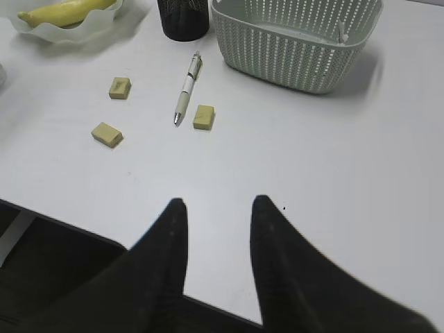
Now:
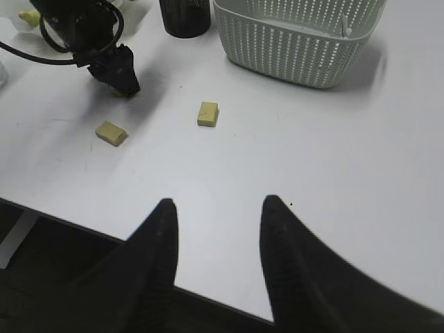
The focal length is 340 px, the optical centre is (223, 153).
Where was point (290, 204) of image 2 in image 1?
[283, 208]
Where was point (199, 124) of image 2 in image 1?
[195, 127]
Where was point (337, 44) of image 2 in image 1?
[333, 50]
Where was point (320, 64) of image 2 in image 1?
[316, 70]
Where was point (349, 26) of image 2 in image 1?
[346, 33]
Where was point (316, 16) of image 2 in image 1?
[314, 22]
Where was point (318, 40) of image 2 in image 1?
[313, 46]
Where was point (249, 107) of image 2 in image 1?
[245, 111]
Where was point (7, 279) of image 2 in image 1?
[2, 279]
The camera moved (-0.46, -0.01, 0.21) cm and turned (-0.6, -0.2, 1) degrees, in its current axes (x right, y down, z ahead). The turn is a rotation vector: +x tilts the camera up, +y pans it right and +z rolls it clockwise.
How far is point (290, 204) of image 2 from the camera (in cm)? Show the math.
Same point in image 1: (283, 208)
Lens distortion: small
Without the rotation = (283, 208) rotated by (0.6, 0.2, -1) degrees = (285, 203)
Shift in x = 285 - 290 = -5 px, too small to triangulate
Depth by eye ≈ 35.7 cm
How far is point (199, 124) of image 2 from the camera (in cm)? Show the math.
Same point in image 1: (195, 127)
Lens distortion: small
Without the rotation = (195, 127) rotated by (0.6, 0.2, -1) degrees = (196, 124)
Shift in x = 196 - 199 = -3 px, too small to triangulate
Depth by eye ≈ 42.3 cm
